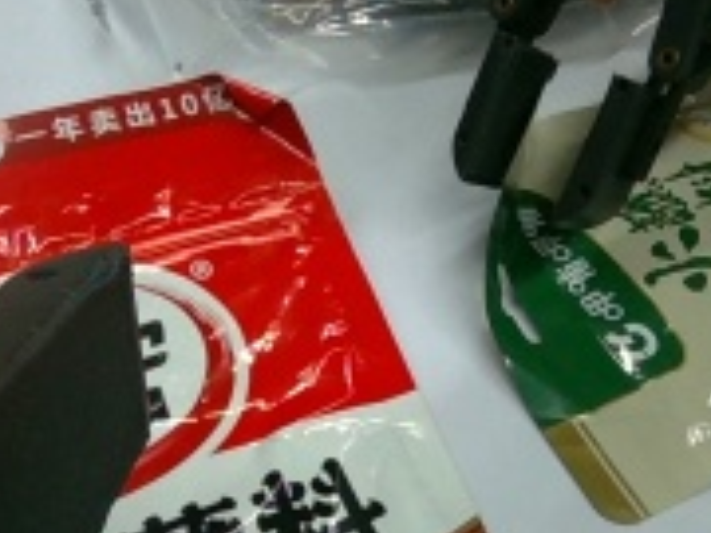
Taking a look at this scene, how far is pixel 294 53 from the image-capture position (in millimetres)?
295

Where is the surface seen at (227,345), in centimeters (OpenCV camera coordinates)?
(-3.0, 1.9, 20.8)

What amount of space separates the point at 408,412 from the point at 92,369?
12.1cm

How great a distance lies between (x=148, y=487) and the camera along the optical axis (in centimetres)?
18.4

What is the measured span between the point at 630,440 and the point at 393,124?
133 mm

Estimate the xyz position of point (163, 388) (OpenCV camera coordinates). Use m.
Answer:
(-0.044, 0.029, 0.200)

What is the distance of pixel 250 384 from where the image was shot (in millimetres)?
202

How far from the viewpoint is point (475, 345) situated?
0.223 metres

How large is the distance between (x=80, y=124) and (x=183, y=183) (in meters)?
0.030

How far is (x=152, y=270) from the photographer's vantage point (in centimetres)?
21.6

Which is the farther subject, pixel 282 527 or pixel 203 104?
pixel 203 104

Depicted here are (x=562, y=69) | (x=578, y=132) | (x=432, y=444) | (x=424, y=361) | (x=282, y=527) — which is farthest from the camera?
(x=562, y=69)

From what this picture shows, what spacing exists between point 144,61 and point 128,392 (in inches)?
8.48

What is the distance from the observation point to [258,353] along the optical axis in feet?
0.680

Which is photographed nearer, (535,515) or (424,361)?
(535,515)

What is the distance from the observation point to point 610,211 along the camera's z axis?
0.726 ft

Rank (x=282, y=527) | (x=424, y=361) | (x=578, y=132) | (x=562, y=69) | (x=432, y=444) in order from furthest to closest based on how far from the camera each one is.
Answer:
(x=562, y=69), (x=578, y=132), (x=424, y=361), (x=432, y=444), (x=282, y=527)

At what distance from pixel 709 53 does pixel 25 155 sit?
16.9 cm

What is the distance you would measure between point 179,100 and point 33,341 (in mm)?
164

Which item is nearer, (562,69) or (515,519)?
(515,519)

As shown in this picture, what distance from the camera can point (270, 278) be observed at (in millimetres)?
219

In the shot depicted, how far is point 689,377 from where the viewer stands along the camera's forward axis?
216 mm

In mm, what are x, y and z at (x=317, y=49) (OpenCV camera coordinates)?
(-12, -73, 297)
